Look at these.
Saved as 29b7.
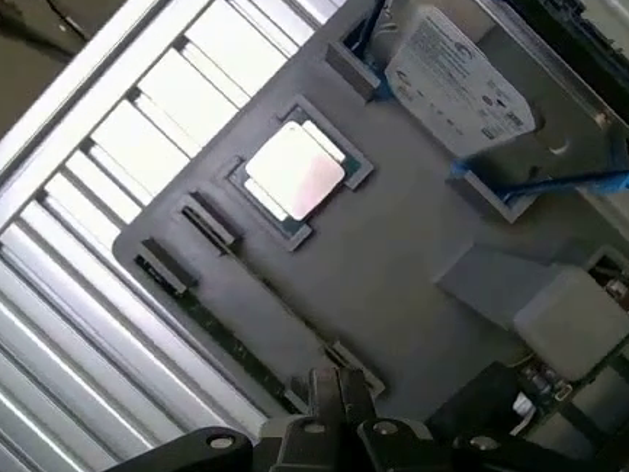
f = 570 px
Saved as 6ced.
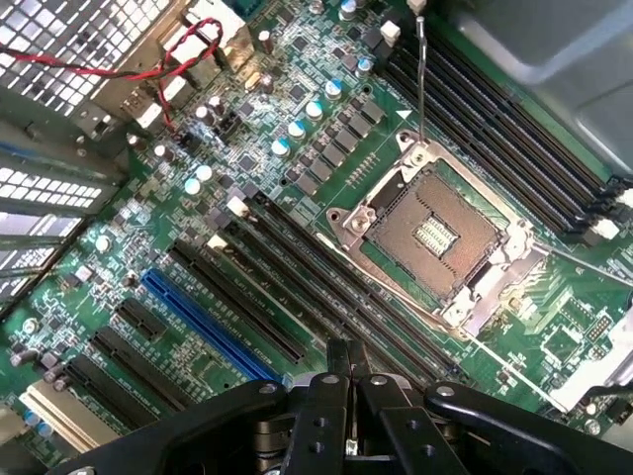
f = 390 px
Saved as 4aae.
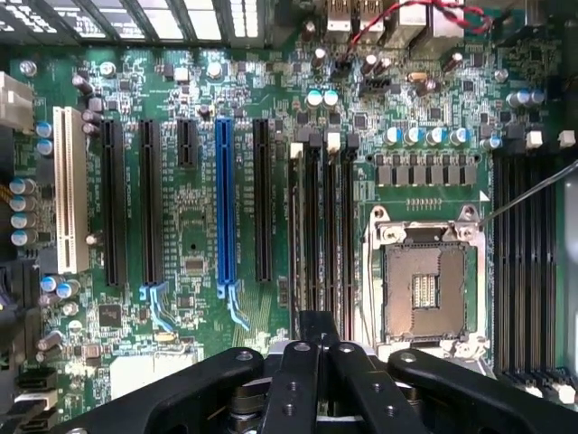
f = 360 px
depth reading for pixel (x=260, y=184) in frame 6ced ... 0.208m
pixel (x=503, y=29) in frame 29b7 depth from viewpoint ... 0.172m
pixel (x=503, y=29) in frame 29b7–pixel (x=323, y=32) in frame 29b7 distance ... 0.159m
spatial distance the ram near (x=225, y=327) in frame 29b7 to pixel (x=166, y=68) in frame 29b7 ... 0.150m
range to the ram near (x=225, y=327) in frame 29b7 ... 0.319m
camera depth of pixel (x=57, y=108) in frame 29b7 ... 0.318m
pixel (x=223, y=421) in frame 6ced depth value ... 0.090m
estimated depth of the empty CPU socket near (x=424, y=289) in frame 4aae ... 0.211m
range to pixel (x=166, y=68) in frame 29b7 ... 0.319m
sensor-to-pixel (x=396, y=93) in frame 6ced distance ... 0.208m
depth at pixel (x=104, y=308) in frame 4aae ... 0.198m
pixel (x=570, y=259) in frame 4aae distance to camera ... 0.216m
